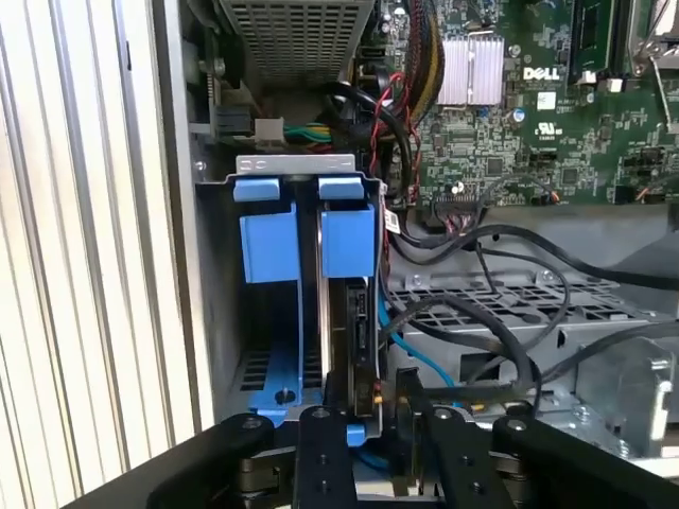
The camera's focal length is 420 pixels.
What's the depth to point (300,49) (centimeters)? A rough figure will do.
19 centimeters
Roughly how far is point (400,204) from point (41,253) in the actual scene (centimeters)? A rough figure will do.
26 centimeters
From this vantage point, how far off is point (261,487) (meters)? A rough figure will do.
0.10 meters
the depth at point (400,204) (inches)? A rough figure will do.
12 inches
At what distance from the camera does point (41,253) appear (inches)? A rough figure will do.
12 inches
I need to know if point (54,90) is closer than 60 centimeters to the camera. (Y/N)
Y
